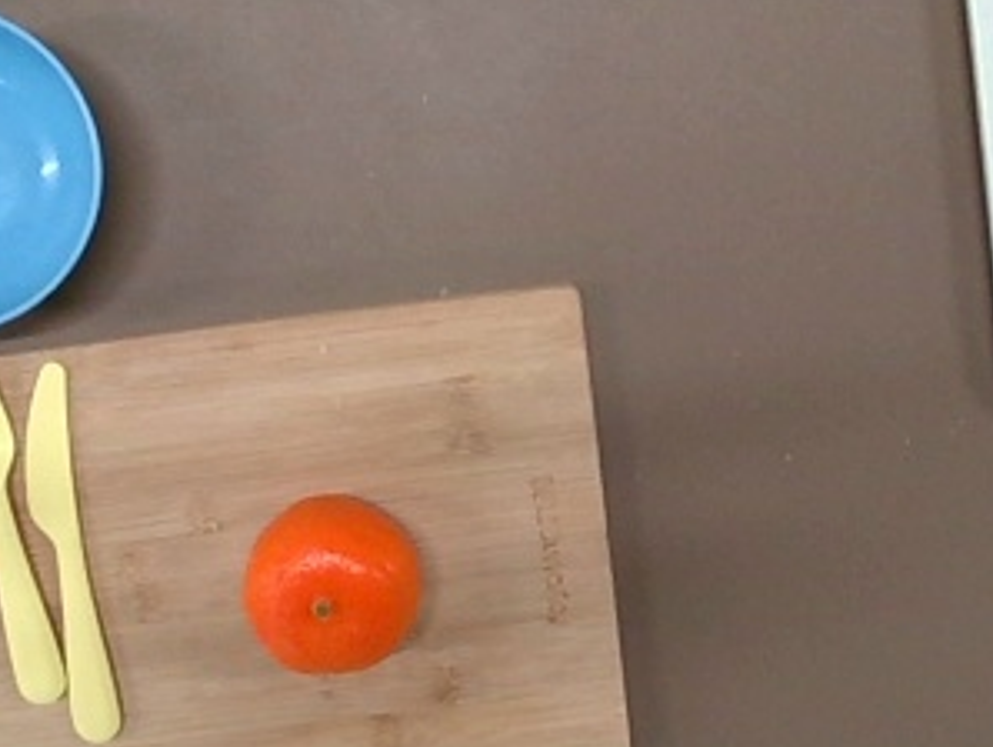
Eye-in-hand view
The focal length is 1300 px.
Pulling the orange located at 331,568 toward the side edge of the photo it's farthest from: right or left?
right
Would the centre of the photo get closer to the orange located at 331,568 if the orange located at 331,568 were nudged slightly leftward?
no
